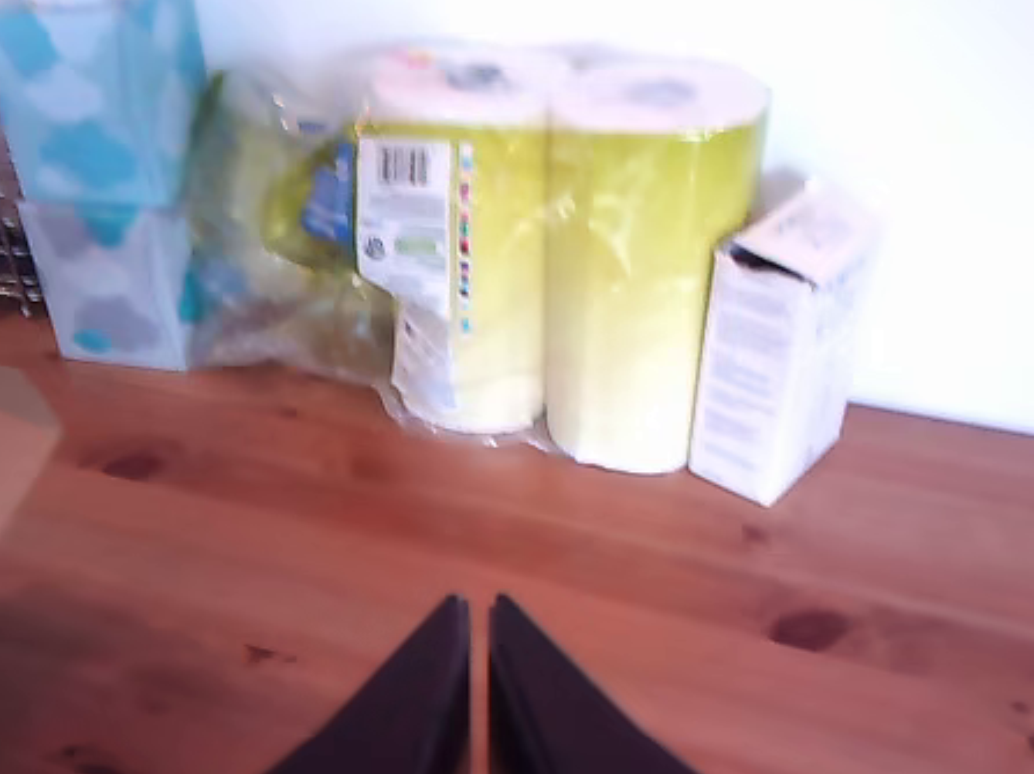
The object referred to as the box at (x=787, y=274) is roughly 18.2 cm long.
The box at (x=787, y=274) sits 54.4 cm from the camera.
